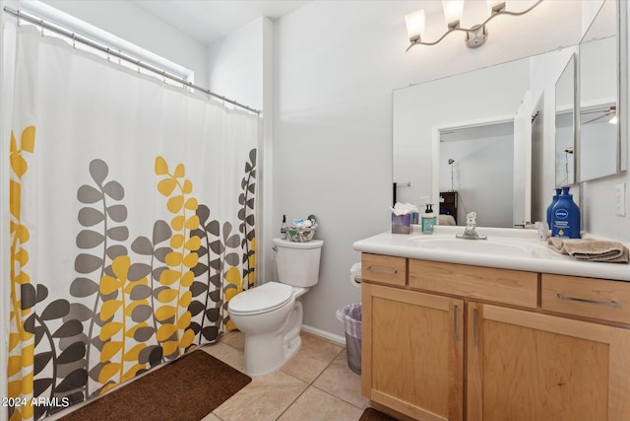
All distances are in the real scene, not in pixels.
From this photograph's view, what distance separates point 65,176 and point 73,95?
41 cm

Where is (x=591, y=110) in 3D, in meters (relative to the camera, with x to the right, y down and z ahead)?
(1.20, -0.43, 1.11)

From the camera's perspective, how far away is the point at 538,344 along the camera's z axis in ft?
2.91

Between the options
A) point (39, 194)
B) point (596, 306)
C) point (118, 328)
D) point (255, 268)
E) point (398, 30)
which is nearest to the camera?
point (596, 306)

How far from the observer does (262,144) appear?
7.38 feet

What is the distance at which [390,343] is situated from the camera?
1.18 meters

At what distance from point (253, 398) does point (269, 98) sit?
219 centimetres

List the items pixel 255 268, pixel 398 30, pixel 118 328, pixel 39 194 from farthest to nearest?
pixel 255 268 > pixel 398 30 > pixel 118 328 > pixel 39 194

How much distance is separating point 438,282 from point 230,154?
167 cm

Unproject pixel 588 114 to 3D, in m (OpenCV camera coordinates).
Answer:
(1.21, -0.42, 1.13)

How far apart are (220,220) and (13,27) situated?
1345 mm

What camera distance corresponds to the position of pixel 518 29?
1.37 m

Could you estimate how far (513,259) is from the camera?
2.98ft

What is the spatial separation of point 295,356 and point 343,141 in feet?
5.17

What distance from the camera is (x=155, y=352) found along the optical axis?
1.59 meters

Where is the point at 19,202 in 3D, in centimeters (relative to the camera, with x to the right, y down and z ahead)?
(-129, -3, 112)

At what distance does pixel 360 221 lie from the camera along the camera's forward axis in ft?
6.07

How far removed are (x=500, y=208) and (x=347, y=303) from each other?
1.16 metres

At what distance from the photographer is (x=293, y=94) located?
2172 millimetres

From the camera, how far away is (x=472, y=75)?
1.48m

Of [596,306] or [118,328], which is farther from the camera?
[118,328]

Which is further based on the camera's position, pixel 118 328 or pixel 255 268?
pixel 255 268

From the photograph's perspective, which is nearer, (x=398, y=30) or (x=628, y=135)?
(x=628, y=135)
